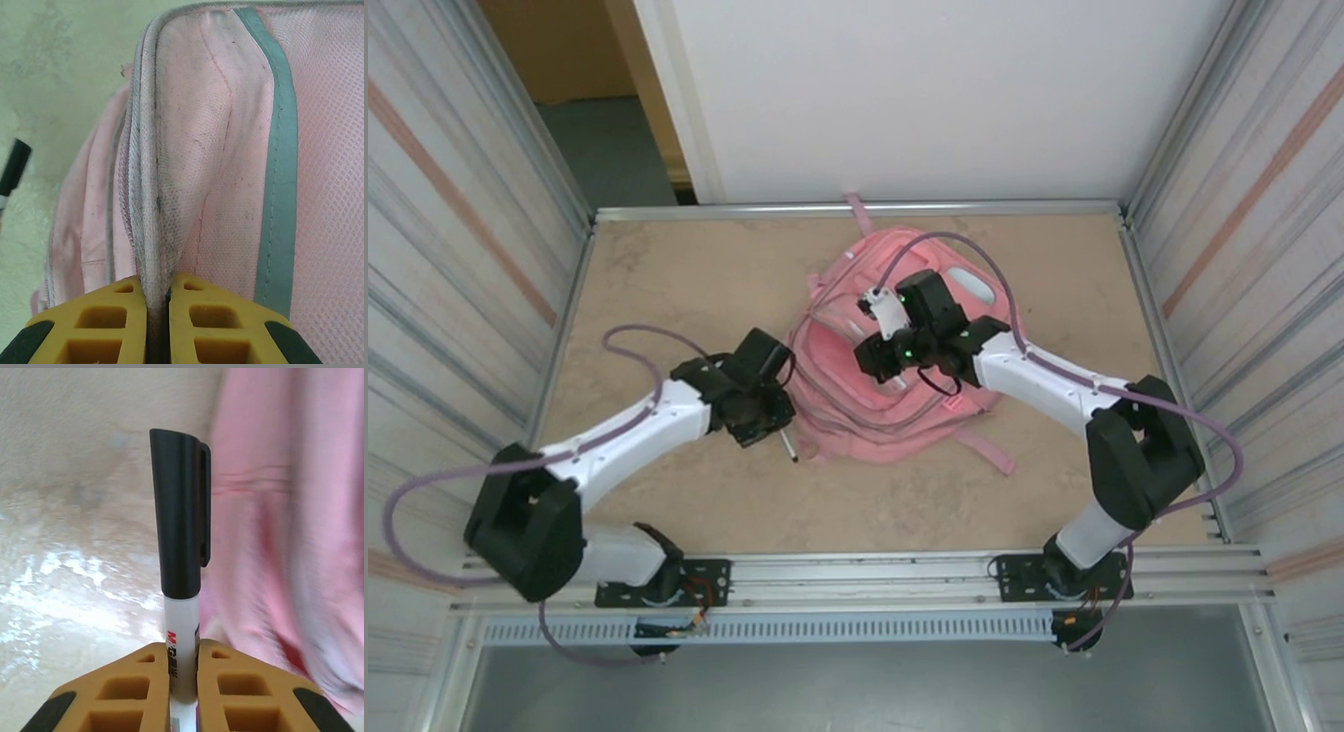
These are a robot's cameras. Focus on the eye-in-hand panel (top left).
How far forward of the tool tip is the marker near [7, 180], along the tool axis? 113 millimetres
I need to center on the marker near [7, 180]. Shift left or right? Left
